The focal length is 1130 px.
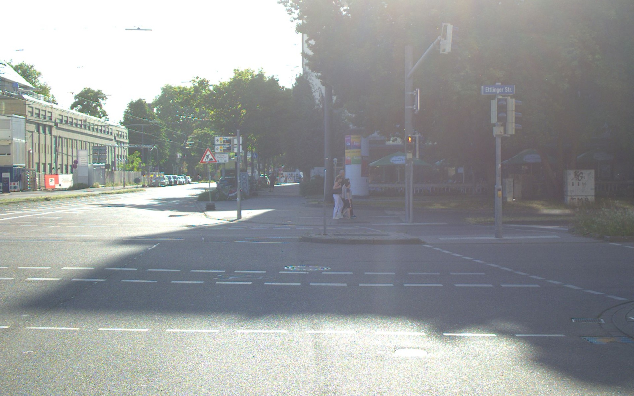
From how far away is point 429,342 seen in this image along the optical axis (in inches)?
433

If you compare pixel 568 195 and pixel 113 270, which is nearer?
pixel 113 270

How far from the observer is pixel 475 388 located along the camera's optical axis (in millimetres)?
8640

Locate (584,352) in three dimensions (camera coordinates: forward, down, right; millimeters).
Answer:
(10520, 1467, 2505)

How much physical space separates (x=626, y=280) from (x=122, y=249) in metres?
10.1

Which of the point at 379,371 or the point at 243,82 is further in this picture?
the point at 243,82

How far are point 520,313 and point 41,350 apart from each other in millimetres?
5937

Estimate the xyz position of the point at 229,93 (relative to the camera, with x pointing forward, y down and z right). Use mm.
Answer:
(76323, -6732, -5783)

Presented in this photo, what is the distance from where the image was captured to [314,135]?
7340 centimetres

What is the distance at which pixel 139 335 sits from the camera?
1120 centimetres

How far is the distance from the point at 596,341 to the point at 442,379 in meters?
2.99

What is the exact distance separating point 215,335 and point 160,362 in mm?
1569

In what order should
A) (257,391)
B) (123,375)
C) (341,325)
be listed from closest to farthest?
(257,391) → (123,375) → (341,325)

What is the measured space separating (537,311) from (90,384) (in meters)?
6.83

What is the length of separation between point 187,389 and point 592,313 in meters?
6.67

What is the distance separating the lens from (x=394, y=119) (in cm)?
4650

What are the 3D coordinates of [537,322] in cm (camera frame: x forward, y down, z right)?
(1263, 143, 248)

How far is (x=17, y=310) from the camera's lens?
1285cm

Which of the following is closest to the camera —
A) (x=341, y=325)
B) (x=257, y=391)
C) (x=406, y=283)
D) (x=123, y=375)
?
(x=257, y=391)

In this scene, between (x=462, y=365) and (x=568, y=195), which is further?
(x=568, y=195)

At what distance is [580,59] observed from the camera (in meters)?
42.4

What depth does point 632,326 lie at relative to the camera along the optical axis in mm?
12177

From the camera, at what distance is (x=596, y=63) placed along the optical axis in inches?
1911
